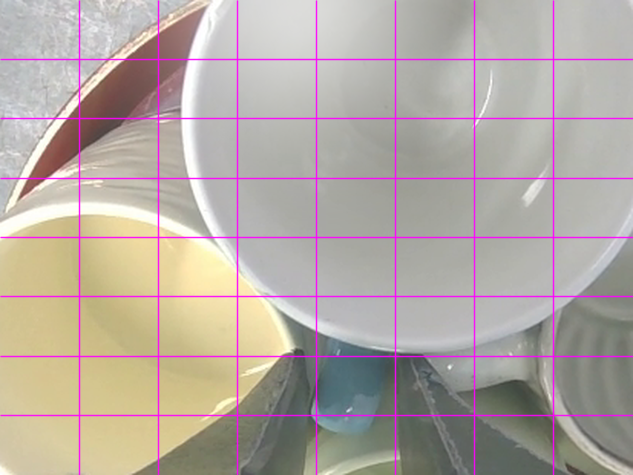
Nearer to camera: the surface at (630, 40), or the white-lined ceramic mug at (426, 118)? the surface at (630, 40)
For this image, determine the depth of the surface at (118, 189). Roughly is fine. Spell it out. fifteen centimetres
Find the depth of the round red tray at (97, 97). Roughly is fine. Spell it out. twenty centimetres
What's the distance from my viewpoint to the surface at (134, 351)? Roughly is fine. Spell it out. twenty-four centimetres
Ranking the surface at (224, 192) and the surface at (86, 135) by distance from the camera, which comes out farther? the surface at (86, 135)
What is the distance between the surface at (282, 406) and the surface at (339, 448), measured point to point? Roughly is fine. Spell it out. six centimetres
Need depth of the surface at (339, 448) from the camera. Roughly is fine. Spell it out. sixteen centimetres
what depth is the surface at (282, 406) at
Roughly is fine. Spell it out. eleven centimetres
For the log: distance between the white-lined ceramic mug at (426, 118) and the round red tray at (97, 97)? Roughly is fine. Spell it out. ten centimetres
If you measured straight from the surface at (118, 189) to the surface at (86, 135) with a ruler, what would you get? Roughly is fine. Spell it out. seven centimetres
